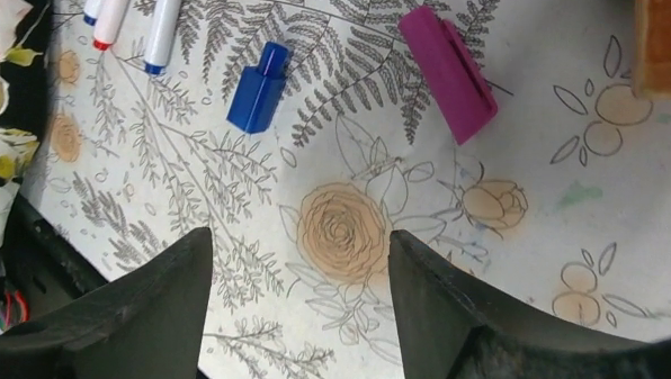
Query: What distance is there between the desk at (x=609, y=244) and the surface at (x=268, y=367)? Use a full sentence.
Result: The straight-line distance between the desk at (x=609, y=244) and the surface at (x=268, y=367) is 14.8 cm.
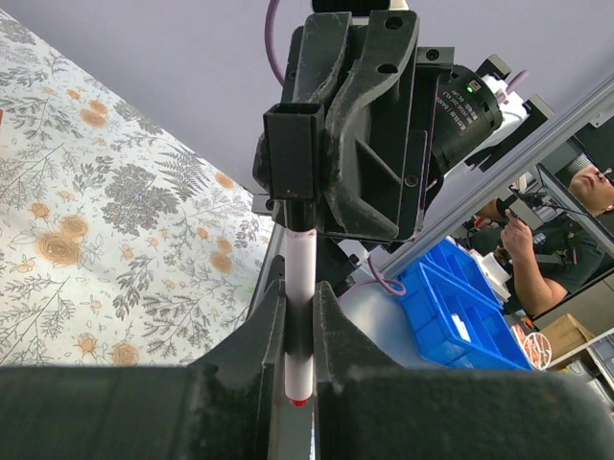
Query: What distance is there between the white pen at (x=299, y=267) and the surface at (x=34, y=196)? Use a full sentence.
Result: The straight-line distance between the white pen at (x=299, y=267) and the surface at (x=34, y=196) is 47.3 cm.
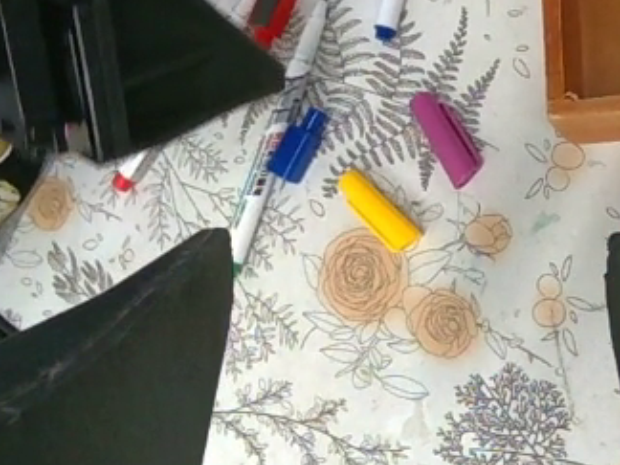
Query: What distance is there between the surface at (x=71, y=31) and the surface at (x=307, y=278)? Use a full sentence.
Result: The straight-line distance between the surface at (x=71, y=31) and the surface at (x=307, y=278) is 15.8 cm.
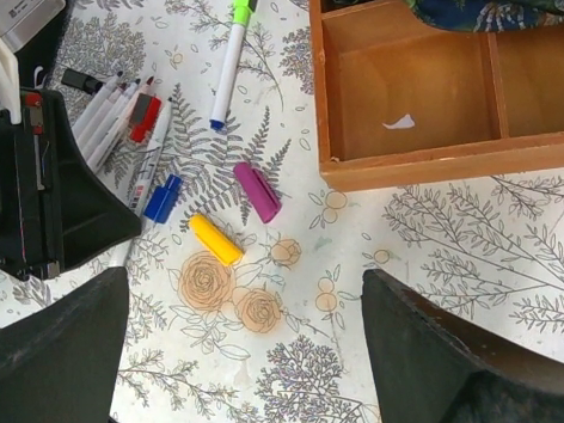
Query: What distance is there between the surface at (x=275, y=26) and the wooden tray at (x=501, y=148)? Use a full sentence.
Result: The straight-line distance between the surface at (x=275, y=26) and the wooden tray at (x=501, y=148) is 17.3 cm.
